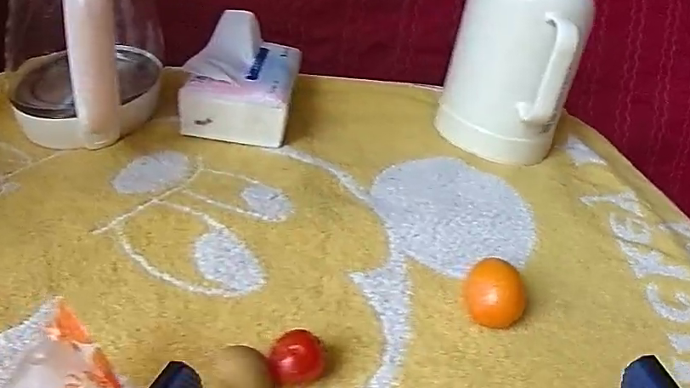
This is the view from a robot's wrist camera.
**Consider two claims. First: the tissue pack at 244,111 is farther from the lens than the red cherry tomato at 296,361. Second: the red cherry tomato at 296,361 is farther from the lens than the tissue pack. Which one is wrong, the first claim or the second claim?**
the second claim

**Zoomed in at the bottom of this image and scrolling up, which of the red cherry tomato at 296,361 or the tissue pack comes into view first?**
the red cherry tomato

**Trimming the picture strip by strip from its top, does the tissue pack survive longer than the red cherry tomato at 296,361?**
no

